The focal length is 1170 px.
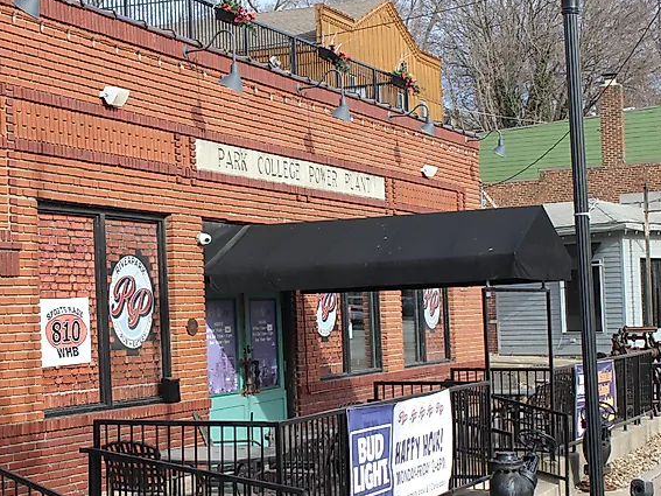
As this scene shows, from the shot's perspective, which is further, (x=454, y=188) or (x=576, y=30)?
(x=454, y=188)

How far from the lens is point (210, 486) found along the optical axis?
7896mm

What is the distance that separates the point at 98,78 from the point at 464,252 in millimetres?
4129

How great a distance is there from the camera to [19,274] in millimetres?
10199

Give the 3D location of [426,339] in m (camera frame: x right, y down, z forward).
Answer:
(1.55, 1.48, 19.02)

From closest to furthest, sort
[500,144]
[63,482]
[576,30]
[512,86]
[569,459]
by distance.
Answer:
[576,30], [63,482], [569,459], [500,144], [512,86]

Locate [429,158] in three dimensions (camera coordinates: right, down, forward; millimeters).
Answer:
(1631, -1479, 19351)

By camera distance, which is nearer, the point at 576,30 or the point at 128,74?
the point at 576,30

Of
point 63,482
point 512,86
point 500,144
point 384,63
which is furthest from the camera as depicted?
point 512,86

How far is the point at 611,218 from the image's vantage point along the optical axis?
3035cm

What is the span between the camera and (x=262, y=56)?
16.2 meters

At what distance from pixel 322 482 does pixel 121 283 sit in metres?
4.14

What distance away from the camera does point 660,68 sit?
2094 inches

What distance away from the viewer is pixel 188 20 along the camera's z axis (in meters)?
13.5

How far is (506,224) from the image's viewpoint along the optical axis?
12.3 m

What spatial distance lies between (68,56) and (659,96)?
47.6 m

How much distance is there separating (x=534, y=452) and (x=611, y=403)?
409 cm

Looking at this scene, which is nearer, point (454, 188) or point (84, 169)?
point (84, 169)

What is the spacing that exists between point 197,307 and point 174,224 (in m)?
0.96

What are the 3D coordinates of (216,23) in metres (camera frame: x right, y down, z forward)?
(-1.41, -2.76, 14.39)

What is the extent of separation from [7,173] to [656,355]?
38.7 feet

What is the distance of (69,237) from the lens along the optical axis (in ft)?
36.2

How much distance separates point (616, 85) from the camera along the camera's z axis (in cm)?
3911
